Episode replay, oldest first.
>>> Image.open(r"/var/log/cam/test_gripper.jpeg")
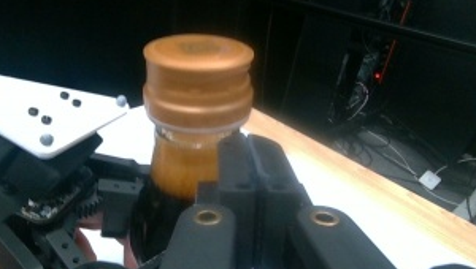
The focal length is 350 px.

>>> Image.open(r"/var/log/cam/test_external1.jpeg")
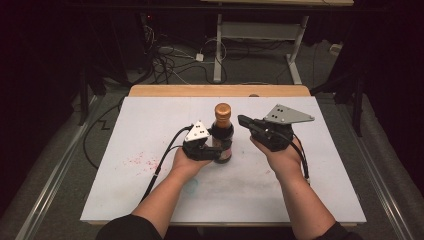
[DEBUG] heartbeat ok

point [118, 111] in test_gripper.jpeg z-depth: 171 millimeters
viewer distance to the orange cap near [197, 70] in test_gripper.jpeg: 113 millimeters
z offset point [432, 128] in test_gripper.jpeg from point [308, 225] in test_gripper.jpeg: 1635 millimeters
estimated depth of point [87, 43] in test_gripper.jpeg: 1031 millimeters
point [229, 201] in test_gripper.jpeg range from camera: 80 millimeters
